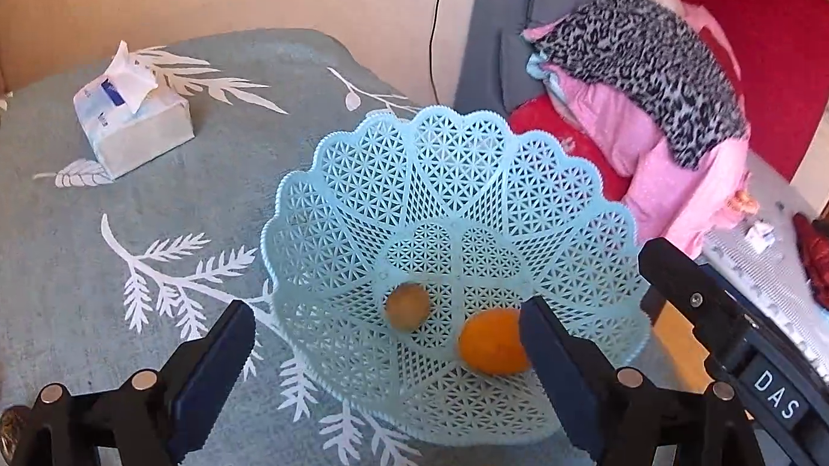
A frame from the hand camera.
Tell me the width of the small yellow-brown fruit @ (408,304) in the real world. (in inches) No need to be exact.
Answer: 1 in
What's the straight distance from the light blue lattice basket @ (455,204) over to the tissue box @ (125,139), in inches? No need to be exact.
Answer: 11 in
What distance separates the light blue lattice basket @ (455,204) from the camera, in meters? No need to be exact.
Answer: 0.26 m
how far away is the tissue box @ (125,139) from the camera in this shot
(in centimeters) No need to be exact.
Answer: 24 cm
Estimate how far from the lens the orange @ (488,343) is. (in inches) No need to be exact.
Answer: 7 in
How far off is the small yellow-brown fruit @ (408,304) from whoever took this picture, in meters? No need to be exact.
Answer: 0.20 m
